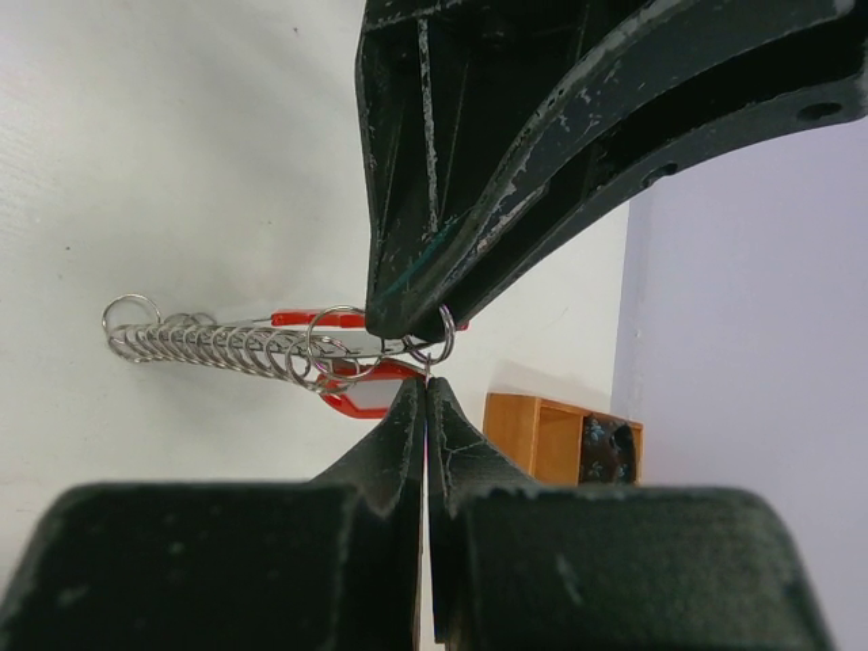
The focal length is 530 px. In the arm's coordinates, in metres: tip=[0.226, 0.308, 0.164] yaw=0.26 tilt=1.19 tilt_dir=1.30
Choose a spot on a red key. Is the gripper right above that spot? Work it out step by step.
Red key: pixel (356, 402)
Going straight down, the gripper lands at: (353, 382)
Error right in the picture ≈ 0.005 m
Error up in the picture ≈ -0.007 m
Picture right, in the arm's axes = (cos(yaw), sin(yaw)) = (cos(0.26), sin(0.26)) = (0.966, 0.257)
Picture up, in the arm's axes = (-sin(yaw), cos(yaw)) = (-0.257, 0.966)
Move = error right × picture right + error up × picture up = 0.005 × (0.966, 0.257) + (-0.007) × (-0.257, 0.966) = (0.007, -0.005) m
Goal = tip + move = (0.226, 0.308) + (0.007, -0.005) = (0.233, 0.303) m
Distance to move = √(0.007² + (-0.005)²) = 0.009 m
Lined up (within 0.02 m)? 0.009 < 0.02, so yes
